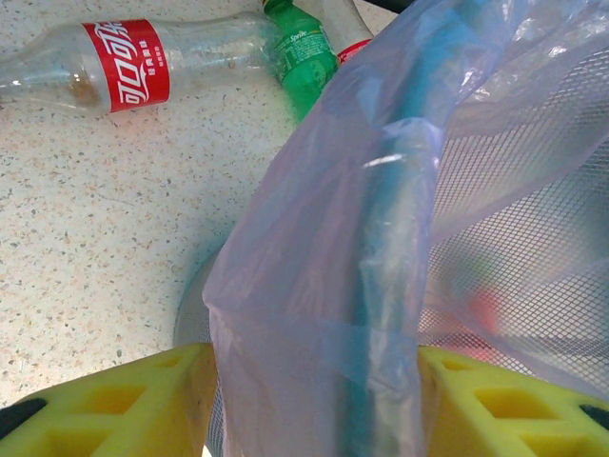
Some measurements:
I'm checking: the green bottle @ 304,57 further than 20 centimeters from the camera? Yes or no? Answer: yes
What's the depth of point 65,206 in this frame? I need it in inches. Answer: 11 inches
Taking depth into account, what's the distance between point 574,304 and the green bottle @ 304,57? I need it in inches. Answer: 11 inches
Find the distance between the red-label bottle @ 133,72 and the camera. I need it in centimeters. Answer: 26 centimeters
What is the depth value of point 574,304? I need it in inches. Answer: 9 inches
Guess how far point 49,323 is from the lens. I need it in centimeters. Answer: 26 centimeters
